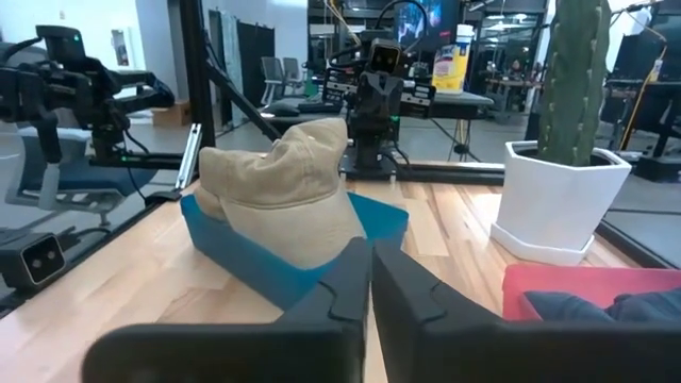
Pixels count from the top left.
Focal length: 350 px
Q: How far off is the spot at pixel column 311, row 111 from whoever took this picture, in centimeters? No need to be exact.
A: The spot at pixel column 311, row 111 sits about 120 cm away.
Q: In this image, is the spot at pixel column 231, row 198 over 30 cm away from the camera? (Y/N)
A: Y
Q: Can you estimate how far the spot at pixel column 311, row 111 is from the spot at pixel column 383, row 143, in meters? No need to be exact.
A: ~0.51 m
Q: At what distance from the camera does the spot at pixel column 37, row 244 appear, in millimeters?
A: The depth is 374 mm.
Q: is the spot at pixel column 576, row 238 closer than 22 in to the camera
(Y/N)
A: Y
